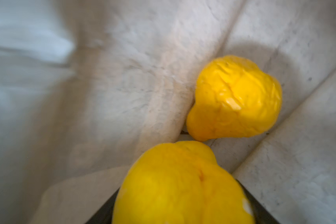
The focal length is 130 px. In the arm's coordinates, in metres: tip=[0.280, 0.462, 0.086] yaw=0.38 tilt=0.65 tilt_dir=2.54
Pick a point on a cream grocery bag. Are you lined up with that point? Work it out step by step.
Cream grocery bag: at (119, 81)
Going straight down, the gripper lands at: (178, 187)
Gap right in the picture: about -0.026 m
Gap up in the picture: about 0.067 m
Picture right, in the arm's axes = (cos(yaw), sin(yaw)) = (cos(0.38), sin(0.38)) = (0.929, 0.371)
Picture up, in the arm's axes = (-sin(yaw), cos(yaw)) = (-0.371, 0.929)
Move = gap right * picture right + gap up * picture up = -0.026 * (0.929, 0.371) + 0.067 * (-0.371, 0.929) = (-0.049, 0.053) m
Target = tip + move = (0.280, 0.462) + (-0.049, 0.053) = (0.231, 0.515) m
Distance to move = sqrt((-0.049)^2 + 0.053^2) = 0.072 m
Lined up (within 0.02 m)? 0.072 >= 0.02, so no
